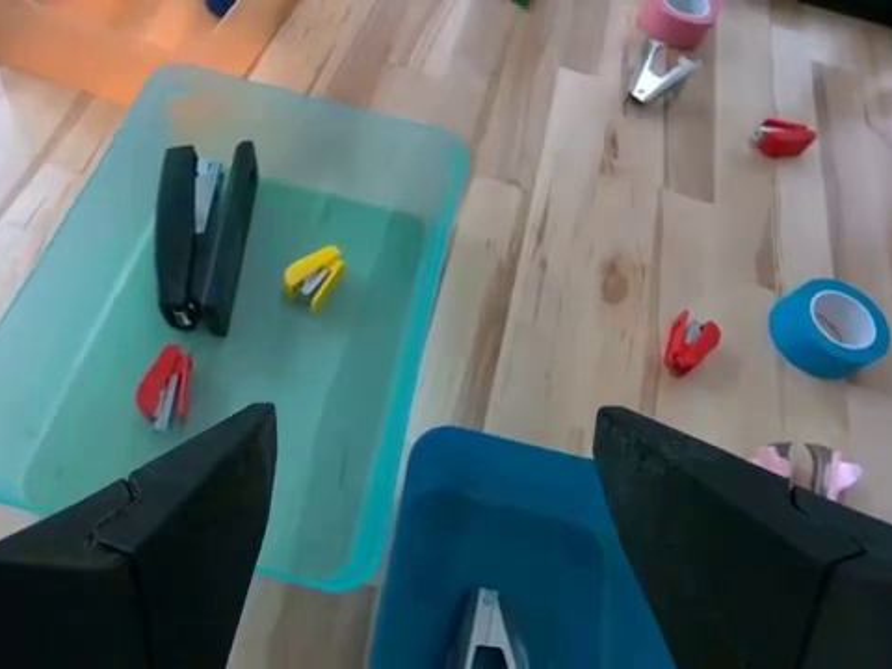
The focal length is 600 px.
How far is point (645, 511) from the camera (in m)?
0.09
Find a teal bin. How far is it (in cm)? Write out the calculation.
Location: (39, 435)
Endpoints: (37, 267), (416, 369)
Size in pixels = sqrt((416 - 37)**2 + (369 - 267)**2) = 392 px
Real size ~ 19.4 cm
Depth = focal length * real size / size in pixels = 600 * 19.4 / 392 = 29.7 cm
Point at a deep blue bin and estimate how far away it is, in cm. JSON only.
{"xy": [506, 530], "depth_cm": 31.5}
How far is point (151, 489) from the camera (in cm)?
7.2
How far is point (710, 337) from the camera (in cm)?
36.6
